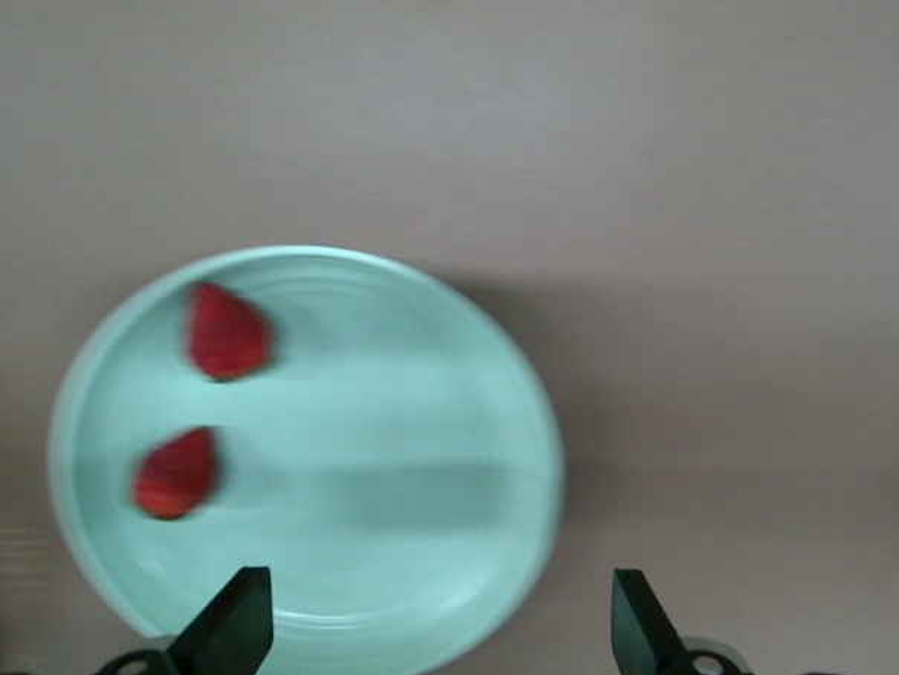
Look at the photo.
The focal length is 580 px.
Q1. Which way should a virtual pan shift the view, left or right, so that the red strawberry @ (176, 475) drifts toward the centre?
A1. left

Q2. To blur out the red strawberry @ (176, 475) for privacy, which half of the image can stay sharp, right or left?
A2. right

